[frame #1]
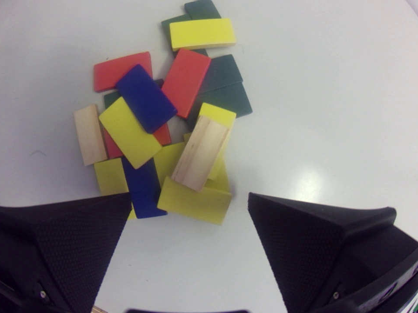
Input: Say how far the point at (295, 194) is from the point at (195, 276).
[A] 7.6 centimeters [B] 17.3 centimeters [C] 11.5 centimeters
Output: C
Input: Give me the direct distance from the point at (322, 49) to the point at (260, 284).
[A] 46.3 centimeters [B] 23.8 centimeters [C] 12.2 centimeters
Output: B
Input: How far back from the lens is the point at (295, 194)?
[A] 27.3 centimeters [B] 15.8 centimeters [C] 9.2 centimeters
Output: B
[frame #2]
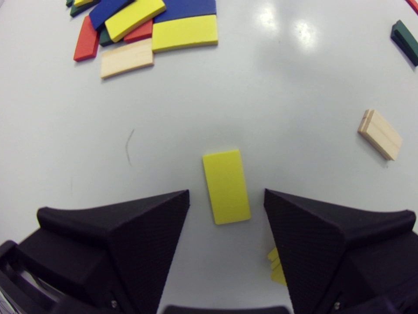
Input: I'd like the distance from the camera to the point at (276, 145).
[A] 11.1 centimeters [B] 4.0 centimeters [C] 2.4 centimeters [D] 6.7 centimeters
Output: A
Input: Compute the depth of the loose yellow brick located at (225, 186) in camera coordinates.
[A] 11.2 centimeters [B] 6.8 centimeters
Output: A
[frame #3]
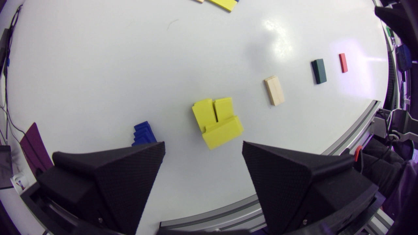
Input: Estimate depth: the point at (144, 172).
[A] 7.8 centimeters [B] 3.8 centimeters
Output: A
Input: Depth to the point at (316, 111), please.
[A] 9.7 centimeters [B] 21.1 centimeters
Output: B
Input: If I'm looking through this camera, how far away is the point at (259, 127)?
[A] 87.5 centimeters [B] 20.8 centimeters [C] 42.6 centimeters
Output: B
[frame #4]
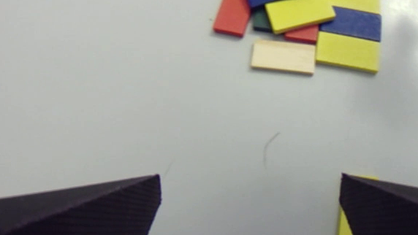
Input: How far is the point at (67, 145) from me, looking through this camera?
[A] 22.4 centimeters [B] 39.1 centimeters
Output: A
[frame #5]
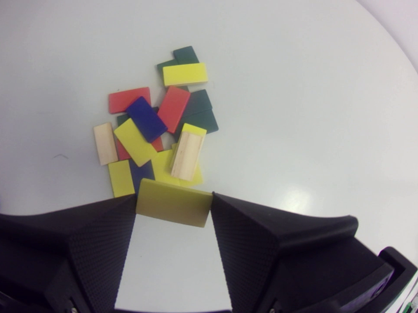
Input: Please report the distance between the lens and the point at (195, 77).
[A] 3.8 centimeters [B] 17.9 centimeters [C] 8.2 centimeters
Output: B
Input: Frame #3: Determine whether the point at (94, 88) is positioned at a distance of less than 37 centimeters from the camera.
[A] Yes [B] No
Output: A
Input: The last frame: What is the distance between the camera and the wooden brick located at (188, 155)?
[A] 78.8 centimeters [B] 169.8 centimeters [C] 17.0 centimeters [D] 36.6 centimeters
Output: C
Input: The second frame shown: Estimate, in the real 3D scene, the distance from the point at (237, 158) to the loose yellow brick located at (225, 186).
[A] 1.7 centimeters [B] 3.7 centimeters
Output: A
